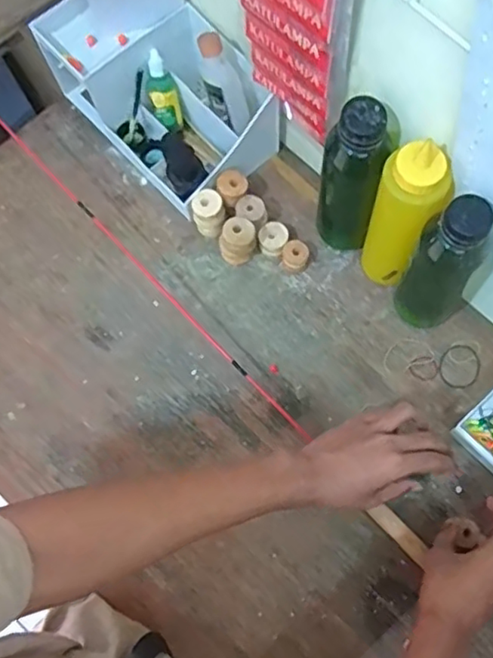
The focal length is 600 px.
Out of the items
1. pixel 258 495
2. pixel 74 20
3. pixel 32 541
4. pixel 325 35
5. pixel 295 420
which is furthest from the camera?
pixel 74 20

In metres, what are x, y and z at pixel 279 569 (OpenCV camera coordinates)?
(0.033, 0.242, 0.582)

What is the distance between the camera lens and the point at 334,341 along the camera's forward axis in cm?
66.2

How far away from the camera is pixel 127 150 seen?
751 millimetres

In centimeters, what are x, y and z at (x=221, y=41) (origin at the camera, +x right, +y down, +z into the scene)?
(-2.1, -28.3, 65.2)

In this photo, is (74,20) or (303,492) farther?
(74,20)

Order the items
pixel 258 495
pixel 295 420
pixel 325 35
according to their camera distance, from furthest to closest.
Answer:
pixel 295 420, pixel 325 35, pixel 258 495

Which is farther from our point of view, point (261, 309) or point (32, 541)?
point (261, 309)

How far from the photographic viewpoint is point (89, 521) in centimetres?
39.8

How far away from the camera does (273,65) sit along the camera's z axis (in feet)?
1.99

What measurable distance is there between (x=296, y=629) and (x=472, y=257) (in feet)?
1.27

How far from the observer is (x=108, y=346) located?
26.67 inches

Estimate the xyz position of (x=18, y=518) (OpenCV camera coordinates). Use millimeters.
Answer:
(-139, 118, 377)

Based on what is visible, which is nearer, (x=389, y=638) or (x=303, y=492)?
(x=303, y=492)

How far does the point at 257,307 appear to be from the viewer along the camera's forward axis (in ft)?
2.23

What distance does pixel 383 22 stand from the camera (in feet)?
1.64

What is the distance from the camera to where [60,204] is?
2.426 feet

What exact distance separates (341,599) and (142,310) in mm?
373

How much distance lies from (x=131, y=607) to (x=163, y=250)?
384 millimetres

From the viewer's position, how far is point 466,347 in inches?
25.37

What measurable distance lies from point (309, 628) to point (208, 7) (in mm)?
657

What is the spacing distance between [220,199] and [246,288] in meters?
0.10

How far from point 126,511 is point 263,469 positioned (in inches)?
4.48
